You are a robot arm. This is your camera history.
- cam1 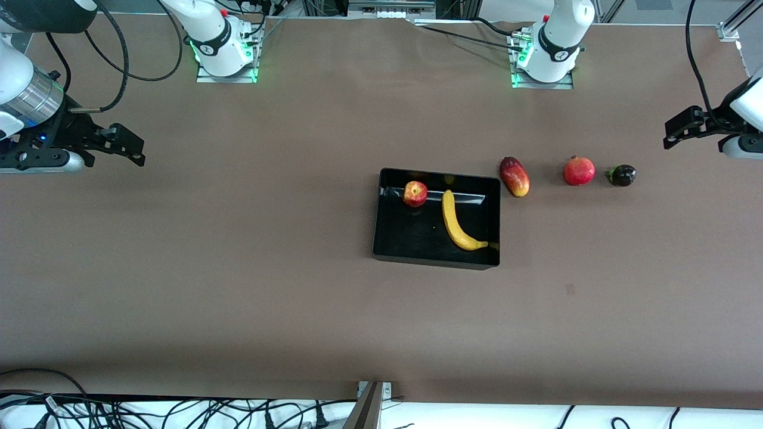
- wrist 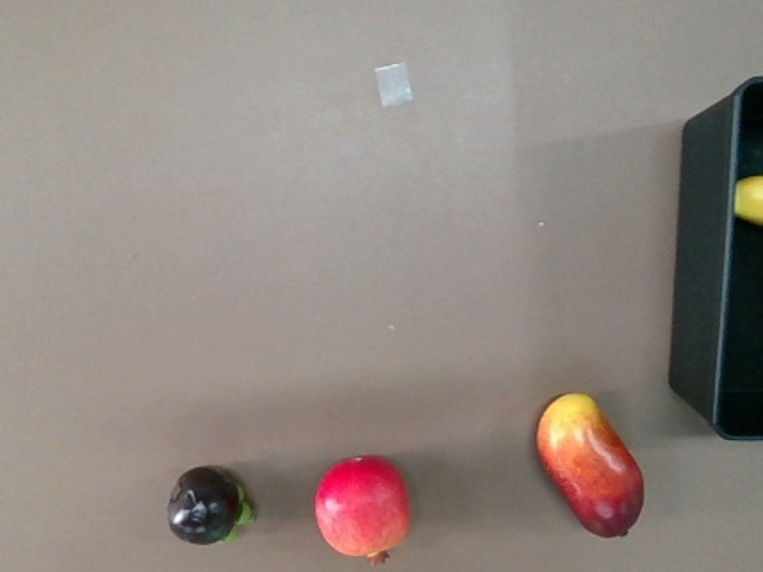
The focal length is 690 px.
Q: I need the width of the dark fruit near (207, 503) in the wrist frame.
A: 2.8 inches.
